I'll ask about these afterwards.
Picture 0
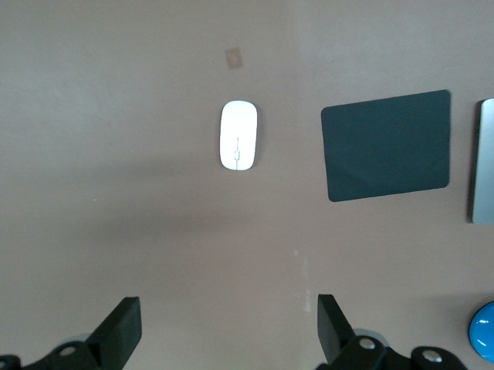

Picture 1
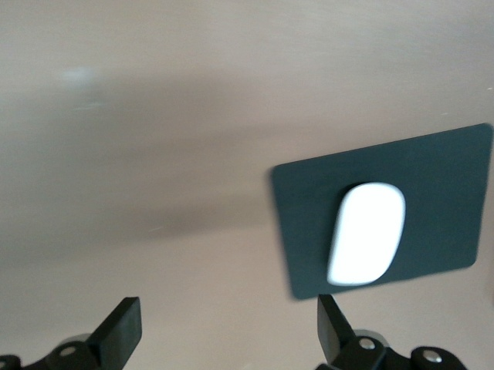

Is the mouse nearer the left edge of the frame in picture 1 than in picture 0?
no

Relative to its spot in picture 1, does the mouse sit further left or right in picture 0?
left

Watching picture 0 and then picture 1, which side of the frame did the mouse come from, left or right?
left

